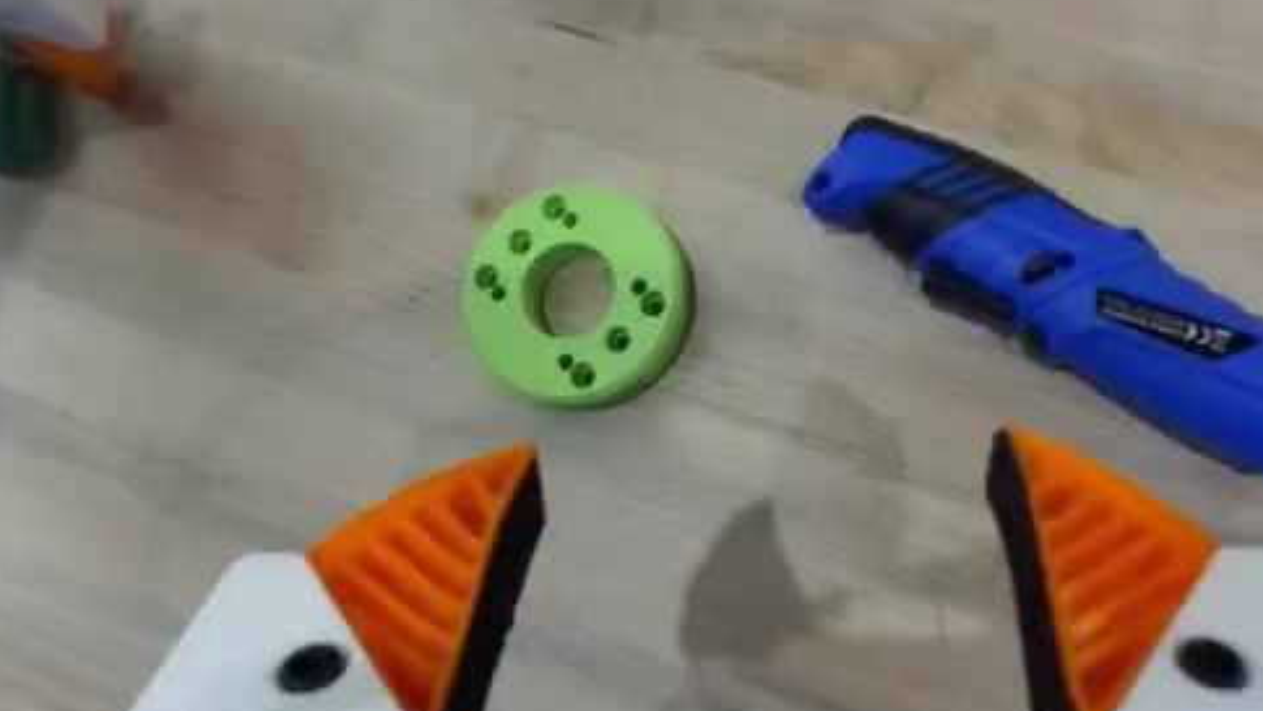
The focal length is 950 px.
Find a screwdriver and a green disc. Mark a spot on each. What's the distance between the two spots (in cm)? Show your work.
Screwdriver: at (1053, 274), depth ≈ 32.1 cm
Green disc: at (584, 371), depth ≈ 37.0 cm
Difference in the image plane ≈ 16.8 cm
Depth difference = 37.0 − 32.1 = 4.9 cm
Straight-line distance = √(difference in the image plane² + depth difference²) = √(16.8² + 4.9²) = 17.5 cm
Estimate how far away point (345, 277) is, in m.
0.409
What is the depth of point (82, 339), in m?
0.426
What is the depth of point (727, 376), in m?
0.376
